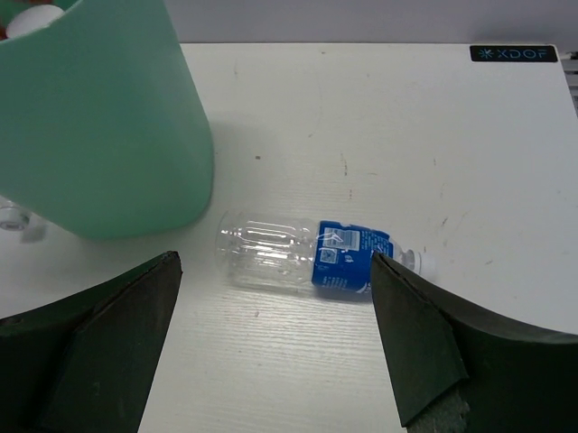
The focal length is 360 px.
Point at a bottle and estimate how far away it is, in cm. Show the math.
Position in the image: (264, 250)
Endpoints: (217, 247), (434, 265)
Span in the image = √((434 - 217)² + (265 - 247)²) = 218 px
Physical span ≈ 23.2 cm
Depth = focal length × physical span / span in the image = 360 × 23.2 / 218 = 38.3 cm
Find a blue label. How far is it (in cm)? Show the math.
Position in the image: (346, 247)
Endpoints: (348, 290), (358, 226)
Span in the image = √((358 - 348)² + (290 - 226)²) = 65 px
Physical span ≈ 6.0 cm
Depth = focal length × physical span / span in the image = 360 × 6.0 / 65 = 33.2 cm
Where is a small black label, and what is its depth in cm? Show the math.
Position in the image: (482, 53)
Endpoints: (470, 54), (555, 54)
Span in the image = 555 - 470 = 85 px
Physical span ≈ 11.0 cm
Depth = focal length × physical span / span in the image = 360 × 11.0 / 85 = 46.6 cm
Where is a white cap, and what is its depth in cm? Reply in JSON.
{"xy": [37, 17], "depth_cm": 23.4}
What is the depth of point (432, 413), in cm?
8.6
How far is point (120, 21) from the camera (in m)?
0.217
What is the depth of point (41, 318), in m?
0.077
